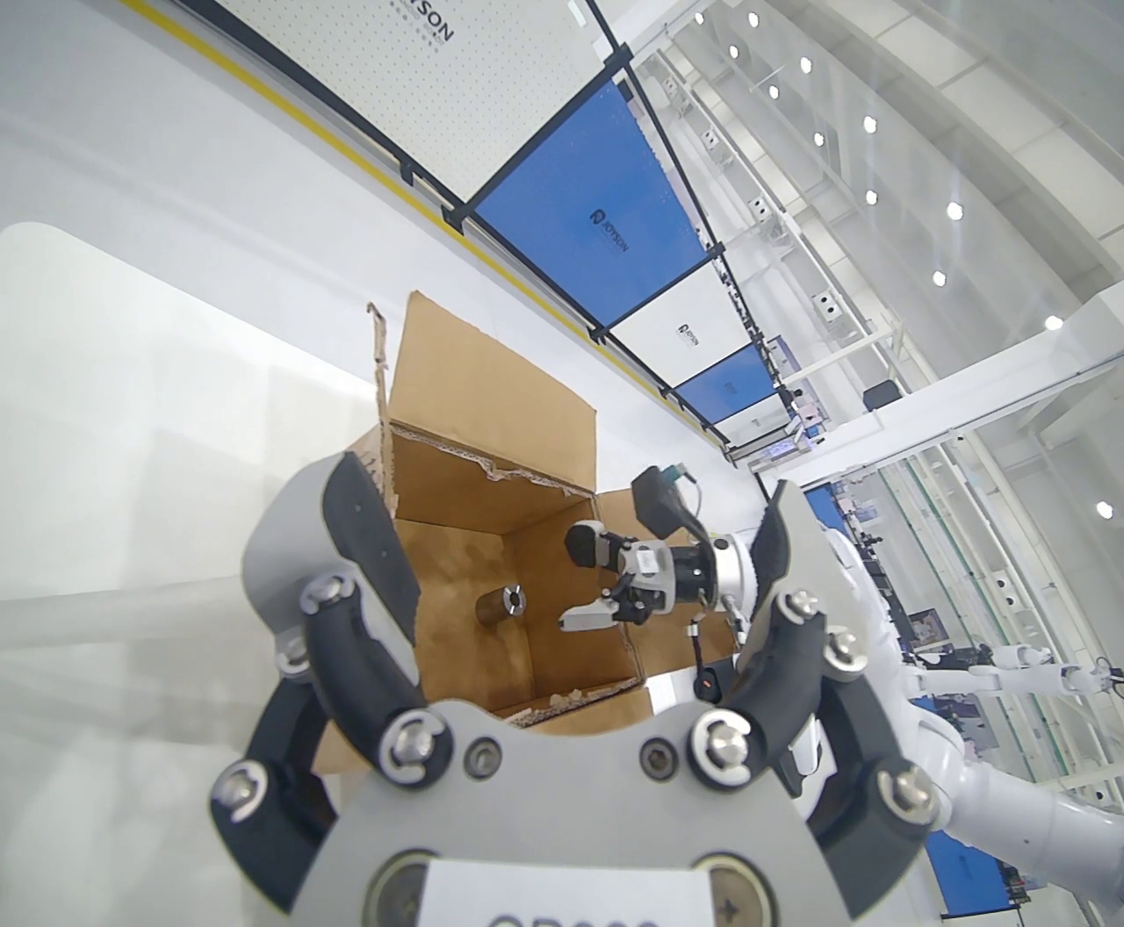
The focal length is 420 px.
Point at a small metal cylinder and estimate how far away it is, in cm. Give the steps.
Position in the image: (501, 603)
Endpoints: (476, 614), (524, 595)
Size in pixels = sqrt((524 - 476)**2 + (614 - 595)**2) = 52 px
Real size ~ 6.2 cm
Distance from the camera = focal length * real size / size in pixels = 420 * 6.2 / 52 = 50.1 cm
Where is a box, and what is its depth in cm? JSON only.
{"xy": [493, 449], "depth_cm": 41.7}
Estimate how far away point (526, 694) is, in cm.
52.0
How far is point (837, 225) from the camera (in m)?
5.495
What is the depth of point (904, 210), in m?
4.849
